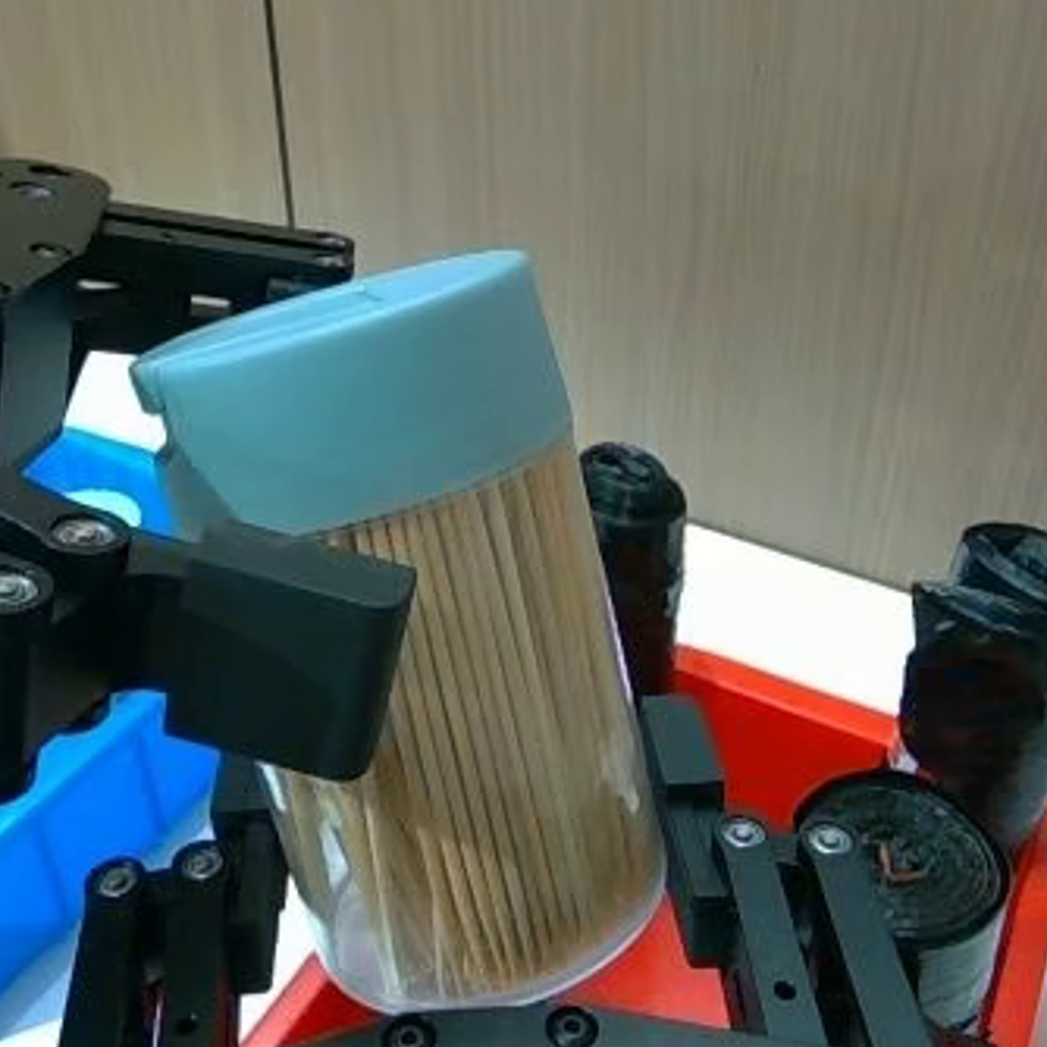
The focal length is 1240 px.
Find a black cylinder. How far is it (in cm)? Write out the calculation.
Pixel: (634, 493)
Opposite edges: (624, 445), (673, 663)
Size in the image = √((673 − 624)² + (663 − 445)²) = 223 px
Actual size ≈ 7.5 cm
Distance = focal length × actual size / size in the image = 1240 × 7.5 / 223 = 41.7 cm
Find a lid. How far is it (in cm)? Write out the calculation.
Pixel: (340, 405)
Opposite edges: (164, 456), (553, 344)
Size in the image = √((553 − 164)² + (456 − 344)²) = 405 px
Actual size ≈ 4.3 cm
Distance = focal length × actual size / size in the image = 1240 × 4.3 / 405 = 13.2 cm
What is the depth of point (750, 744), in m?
0.438
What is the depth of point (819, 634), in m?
0.561
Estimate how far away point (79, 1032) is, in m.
0.117
